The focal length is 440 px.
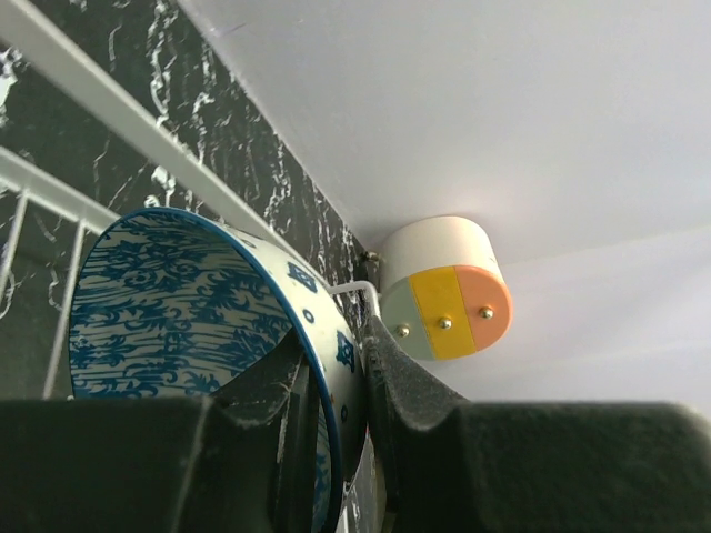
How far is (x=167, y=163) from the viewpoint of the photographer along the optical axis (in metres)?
0.166

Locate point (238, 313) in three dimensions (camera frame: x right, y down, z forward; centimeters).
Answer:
(-4.3, 1.7, 17.1)

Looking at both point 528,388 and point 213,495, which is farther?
point 528,388

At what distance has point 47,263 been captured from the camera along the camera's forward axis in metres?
0.218

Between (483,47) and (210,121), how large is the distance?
1.097ft

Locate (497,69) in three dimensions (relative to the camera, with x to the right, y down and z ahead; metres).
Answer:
(0.189, -0.253, 0.546)

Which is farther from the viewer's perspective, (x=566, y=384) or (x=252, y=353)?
(x=566, y=384)

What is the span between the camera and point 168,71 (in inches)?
14.31

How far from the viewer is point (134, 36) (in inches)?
13.01

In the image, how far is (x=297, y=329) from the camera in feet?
0.347

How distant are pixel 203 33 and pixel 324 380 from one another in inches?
17.93

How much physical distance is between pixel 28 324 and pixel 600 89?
687mm

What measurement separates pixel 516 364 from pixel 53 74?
0.944 metres

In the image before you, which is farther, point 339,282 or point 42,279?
point 339,282

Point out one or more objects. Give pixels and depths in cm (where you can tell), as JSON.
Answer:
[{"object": "rack wires", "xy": [106, 100]}, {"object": "blue-white bowl", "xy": [189, 305], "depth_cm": 17.1}]

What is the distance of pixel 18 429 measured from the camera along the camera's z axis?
0.033 meters

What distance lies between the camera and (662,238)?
36.58 inches

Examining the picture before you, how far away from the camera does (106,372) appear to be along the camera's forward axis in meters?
0.168
